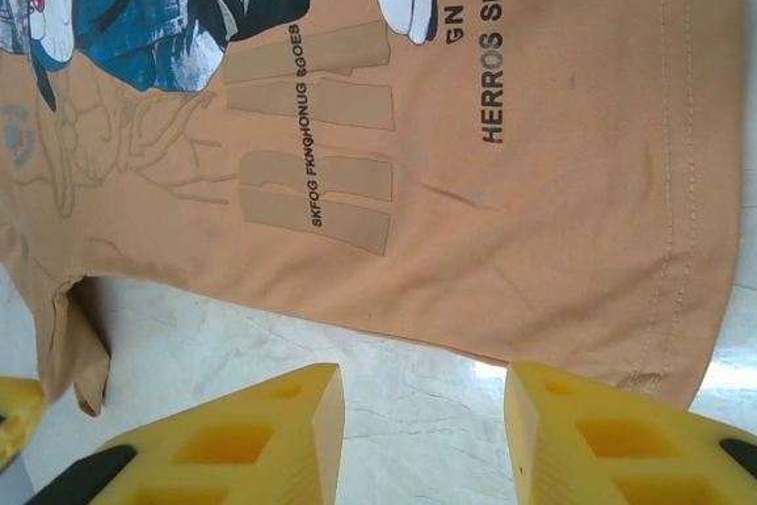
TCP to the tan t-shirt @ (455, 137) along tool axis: 11.0 cm
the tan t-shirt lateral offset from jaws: Right 1.3 cm
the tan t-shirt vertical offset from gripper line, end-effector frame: Up 0.8 cm
